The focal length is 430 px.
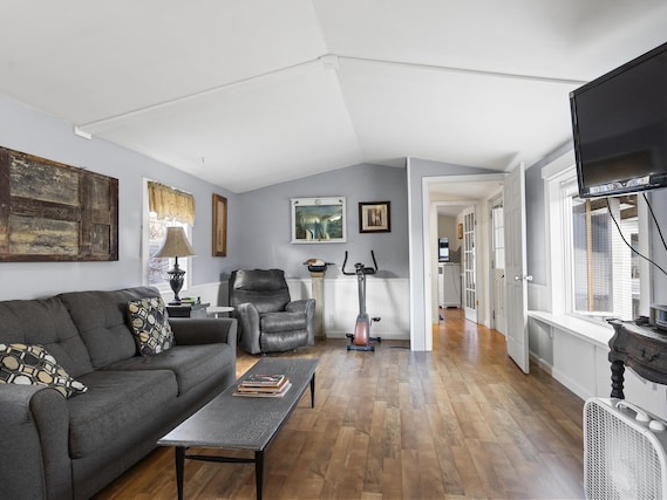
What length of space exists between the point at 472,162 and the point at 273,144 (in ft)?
7.36

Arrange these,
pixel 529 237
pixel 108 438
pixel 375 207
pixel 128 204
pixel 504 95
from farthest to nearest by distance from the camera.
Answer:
1. pixel 375 207
2. pixel 529 237
3. pixel 128 204
4. pixel 504 95
5. pixel 108 438

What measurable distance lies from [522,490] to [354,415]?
1230mm

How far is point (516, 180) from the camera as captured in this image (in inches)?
169

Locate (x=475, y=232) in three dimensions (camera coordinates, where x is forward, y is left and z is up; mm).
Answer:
(7180, -2348, 292)

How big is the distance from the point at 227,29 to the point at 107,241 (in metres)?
1.96

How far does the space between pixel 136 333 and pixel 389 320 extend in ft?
12.1

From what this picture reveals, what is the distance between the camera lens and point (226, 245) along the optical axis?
5819 mm

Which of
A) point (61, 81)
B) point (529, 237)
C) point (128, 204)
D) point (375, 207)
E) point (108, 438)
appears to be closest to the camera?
point (108, 438)

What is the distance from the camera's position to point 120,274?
11.7 feet

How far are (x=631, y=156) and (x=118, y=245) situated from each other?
11.5 feet

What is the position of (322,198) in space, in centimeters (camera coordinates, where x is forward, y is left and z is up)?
(612, 15, 73)

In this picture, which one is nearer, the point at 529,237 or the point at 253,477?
the point at 253,477

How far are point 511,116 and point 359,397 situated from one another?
2510 millimetres

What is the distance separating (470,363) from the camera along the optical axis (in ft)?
14.6

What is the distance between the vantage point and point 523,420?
2878mm

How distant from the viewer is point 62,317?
2555mm

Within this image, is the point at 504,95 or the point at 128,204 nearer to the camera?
the point at 504,95

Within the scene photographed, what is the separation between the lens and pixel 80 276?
3.12m

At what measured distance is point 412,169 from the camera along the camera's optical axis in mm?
5248

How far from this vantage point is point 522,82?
9.11 ft

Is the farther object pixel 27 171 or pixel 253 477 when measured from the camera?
pixel 27 171

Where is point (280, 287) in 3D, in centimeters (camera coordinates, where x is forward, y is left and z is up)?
(563, 69, -49)
